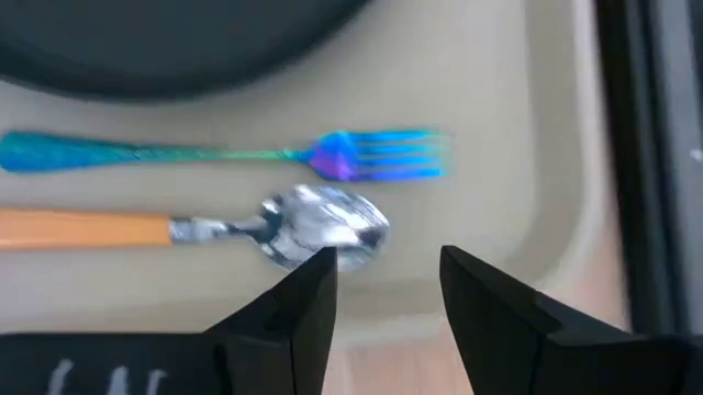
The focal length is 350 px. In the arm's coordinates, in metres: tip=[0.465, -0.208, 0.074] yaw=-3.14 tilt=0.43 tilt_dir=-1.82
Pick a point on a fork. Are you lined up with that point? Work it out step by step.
Fork: at (221, 156)
Where the gripper would land: (360, 245)
Error right in the picture ≈ -0.067 m
Error up in the picture ≈ 0.042 m
Picture right, in the arm's axes = (cos(yaw), sin(yaw)) = (cos(-3.14), sin(-3.14)) = (-1.000, -0.002)
Picture up, in the arm's axes = (-sin(yaw), cos(yaw)) = (0.002, -1.000)
Move = error right × picture right + error up × picture up = -0.067 × (-1.000, -0.002) + 0.042 × (0.002, -1.000) = (0.067, -0.042) m
Goal = tip + move = (0.465, -0.208) + (0.067, -0.042) = (0.532, -0.250) m
Length of the move = √(0.067² + (-0.042)²) = 0.079 m
Lined up (within 0.02 m)? 0.079 ≥ 0.02, so no
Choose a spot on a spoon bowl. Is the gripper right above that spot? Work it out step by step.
Spoon bowl: at (324, 228)
Where the gripper would land: (360, 245)
Error right in the picture ≈ -0.017 m
Error up in the picture ≈ 0.008 m
Picture right, in the arm's axes = (cos(yaw), sin(yaw)) = (cos(-3.14), sin(-3.14)) = (-1.000, -0.002)
Picture up, in the arm's axes = (-sin(yaw), cos(yaw)) = (0.002, -1.000)
Move = error right × picture right + error up × picture up = -0.017 × (-1.000, -0.002) + 0.008 × (0.002, -1.000) = (0.017, -0.008) m
Goal = tip + move = (0.465, -0.208) + (0.017, -0.008) = (0.482, -0.216) m
Length of the move = √(0.017² + (-0.008)²) = 0.019 m
Lined up (within 0.02 m)? 0.019 < 0.02, so yes
